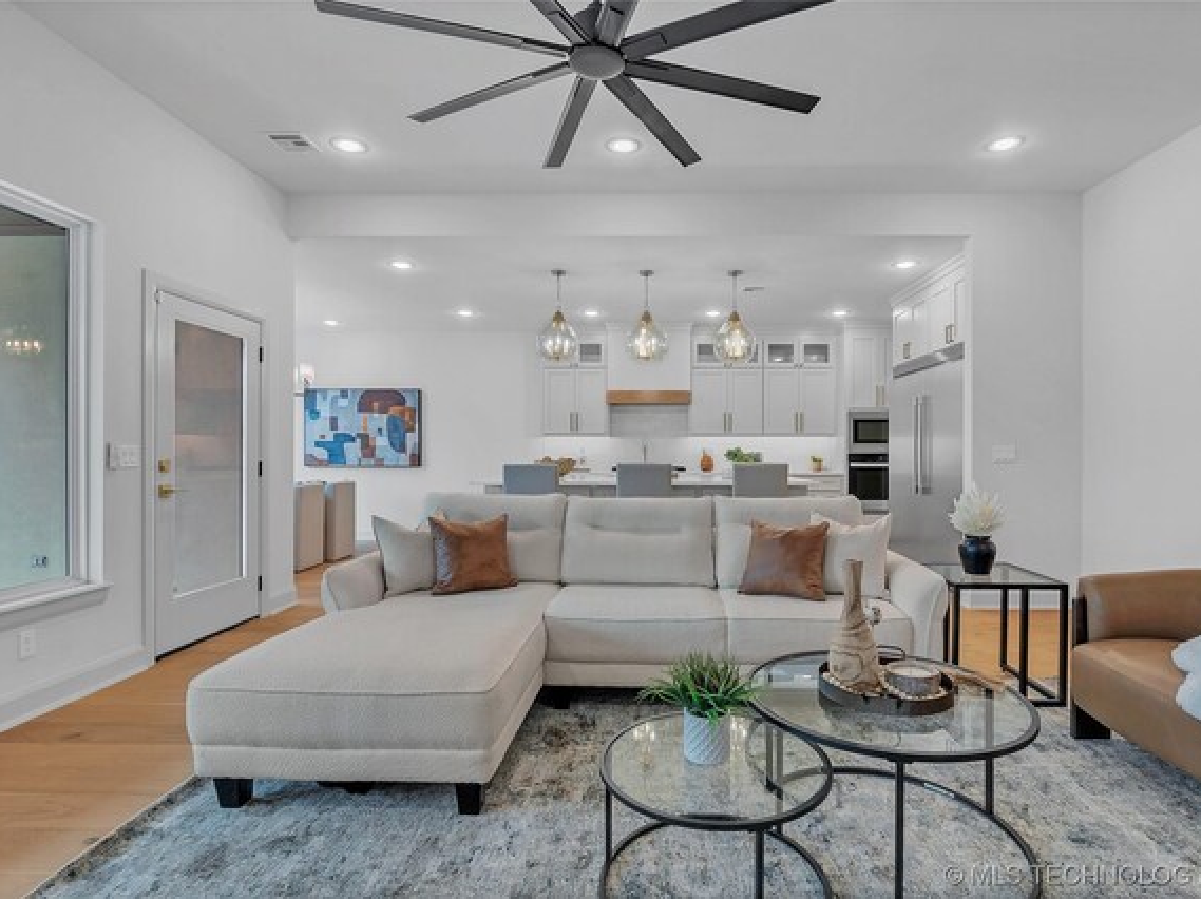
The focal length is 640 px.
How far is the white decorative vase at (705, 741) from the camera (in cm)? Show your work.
Edges: (705, 716), (705, 766)
Actual size ≈ 12.7 cm
Size in the image = 766 - 716 = 50 px
Depth = focal length × actual size / size in the image = 640 × 12.7 / 50 = 162.6 cm
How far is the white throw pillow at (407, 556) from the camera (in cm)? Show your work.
Edges: (387, 518), (387, 597)
Actual size ≈ 35.7 cm
Size in the image = 597 - 518 = 79 px
Depth = focal length × actual size / size in the image = 640 × 35.7 / 79 = 289.2 cm
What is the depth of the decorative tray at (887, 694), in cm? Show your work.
Edges: (817, 679), (958, 692)
Actual size ≈ 36.9 cm
Size in the image = √((958 - 817)² + (692 - 679)²) = 142 px
Depth = focal length × actual size / size in the image = 640 × 36.9 / 142 = 166.3 cm
